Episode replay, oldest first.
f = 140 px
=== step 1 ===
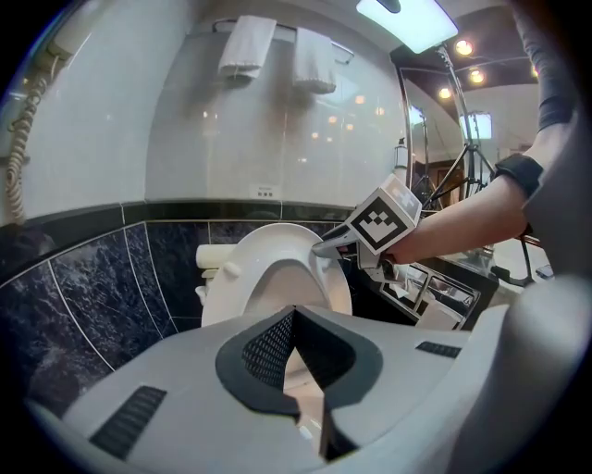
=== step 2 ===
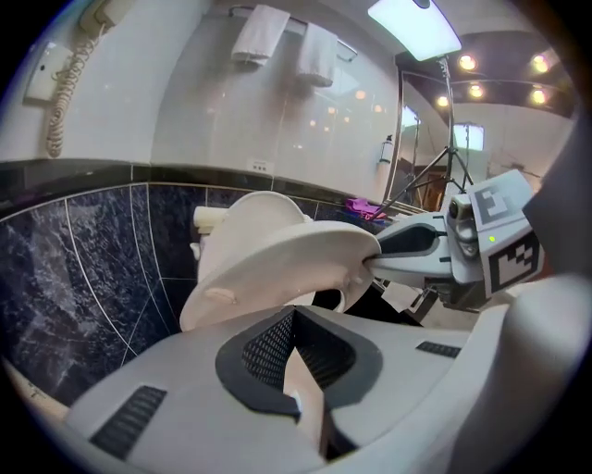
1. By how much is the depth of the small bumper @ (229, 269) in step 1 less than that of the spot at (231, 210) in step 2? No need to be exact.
8 centimeters
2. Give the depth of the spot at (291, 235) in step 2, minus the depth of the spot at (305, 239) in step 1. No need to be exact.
-19 centimeters
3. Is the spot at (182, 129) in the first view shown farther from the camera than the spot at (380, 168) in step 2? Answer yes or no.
No
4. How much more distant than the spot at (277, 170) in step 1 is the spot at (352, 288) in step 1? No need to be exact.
~25 centimeters
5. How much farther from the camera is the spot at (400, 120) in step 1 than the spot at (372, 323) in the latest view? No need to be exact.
48 centimeters
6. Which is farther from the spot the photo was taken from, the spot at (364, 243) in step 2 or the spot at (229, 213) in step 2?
The spot at (229, 213) in step 2
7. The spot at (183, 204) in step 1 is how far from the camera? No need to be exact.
~36 centimeters
